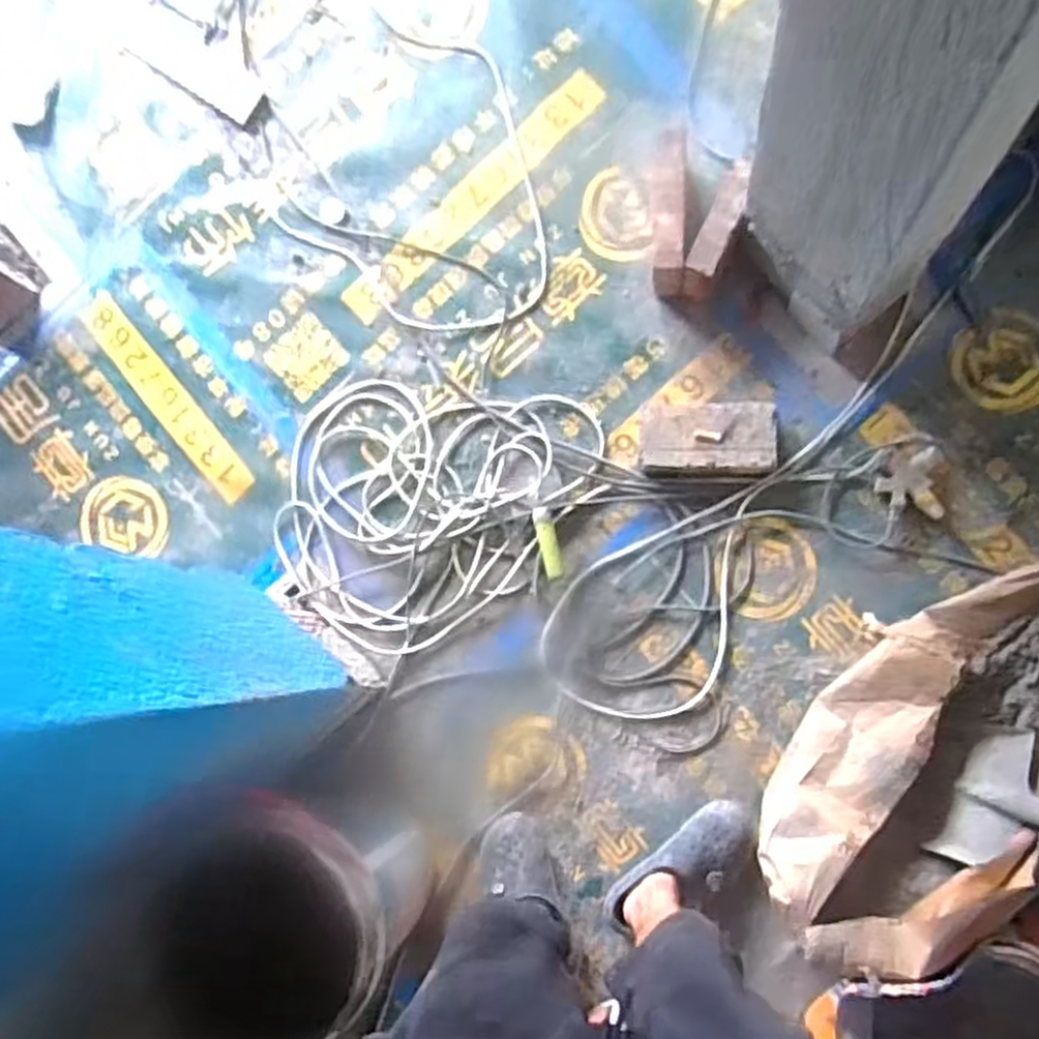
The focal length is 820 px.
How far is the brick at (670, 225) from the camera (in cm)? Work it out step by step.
Edges: (670, 129), (665, 300)
True size ≈ 26.6 cm
Size in the image = √((670 − 665)² + (300 − 129)²) = 171 px
Depth = focal length × true size / size in the image = 820 × 26.6 / 171 = 127.6 cm
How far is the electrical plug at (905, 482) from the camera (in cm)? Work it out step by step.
Edges: (929, 443), (929, 520)
True size ≈ 11.8 cm
Size in the image = 520 − 443 = 77 px
Depth = focal length × true size / size in the image = 820 × 11.8 / 77 = 125.7 cm
